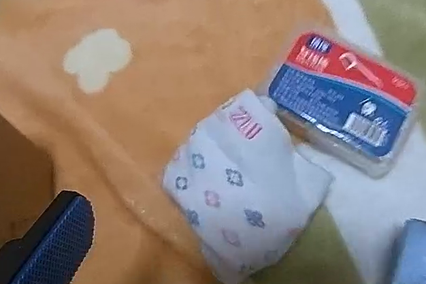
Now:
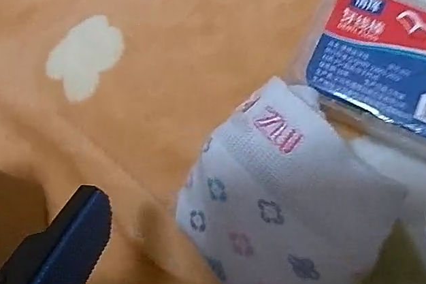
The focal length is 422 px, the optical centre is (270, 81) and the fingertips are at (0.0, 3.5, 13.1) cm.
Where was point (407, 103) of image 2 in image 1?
[339, 118]
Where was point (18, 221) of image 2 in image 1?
[32, 182]
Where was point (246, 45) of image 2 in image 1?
[227, 65]
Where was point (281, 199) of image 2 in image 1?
[243, 170]
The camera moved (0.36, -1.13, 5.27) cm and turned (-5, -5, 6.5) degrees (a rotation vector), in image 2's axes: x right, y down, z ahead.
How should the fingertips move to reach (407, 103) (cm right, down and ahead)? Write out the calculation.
In image 1: (339, 118)
Lens distortion: small
Without the rotation = (339, 118) rotated by (5, 5, -6.5) degrees = (379, 71)
Shift in y = 71 - 103 = -32 px
Pixels from centre = 71 - 81 = -10 px
Depth = (focal length × move down - pixels from centre × move ahead) / shift = (422 × (-1.13) - (-10) × 5.27) / (-32) = (-476.86 - (-52.7)) / (-32) = -424.16 / (-32) = 13.3 cm
Right of the camera ≈ 4.5 cm
Down from the camera ≈ 0.7 cm
From the fingertips = (right, down, depth) - fingertips = (4.5, 0.7, 13.3) - (0.0, 3.5, 13.1) = (4.5, -2.8, 0.2) cm
Is that point where the fingertips would close? no
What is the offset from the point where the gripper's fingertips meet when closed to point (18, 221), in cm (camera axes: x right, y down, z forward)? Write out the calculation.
In image 1: (32, 182)
Lens distortion: too large to triangulate
Depth by eye ≈ 13.7 cm
Right of the camera ≈ -9.9 cm
Down from the camera ≈ 5.5 cm
From the fingertips = (right, down, depth) - fingertips = (-9.9, 5.5, 13.7) - (0.0, 3.5, 13.1) = (-9.9, 2.0, 0.6) cm
Is that point where the fingertips would close? no
